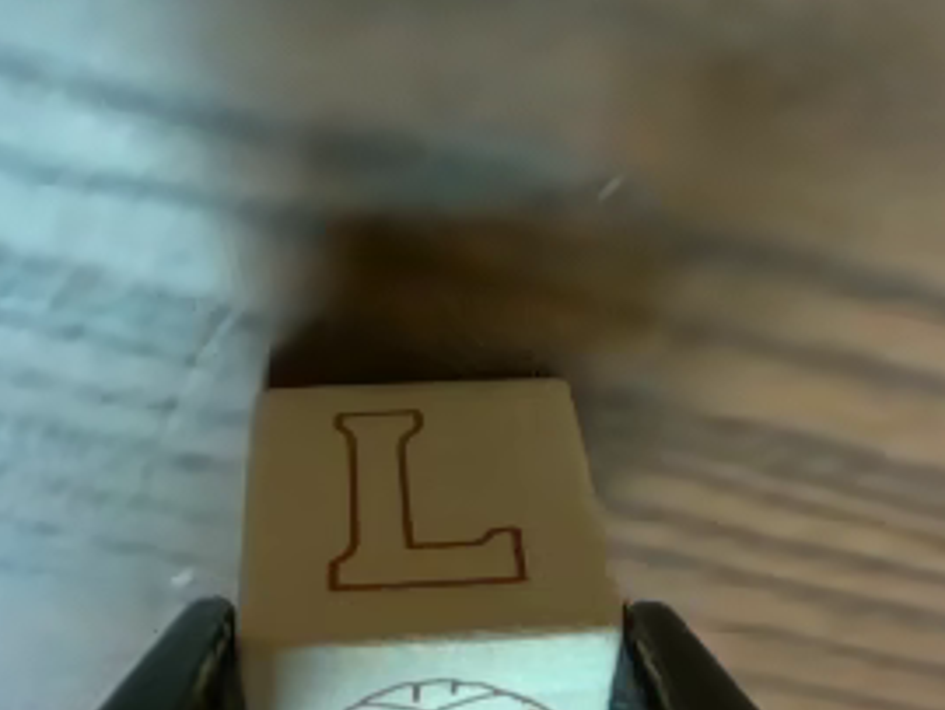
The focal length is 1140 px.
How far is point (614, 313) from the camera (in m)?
0.110
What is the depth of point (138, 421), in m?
0.116
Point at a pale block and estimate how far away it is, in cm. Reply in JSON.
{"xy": [432, 610], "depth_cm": 9.0}
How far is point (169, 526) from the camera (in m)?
0.126
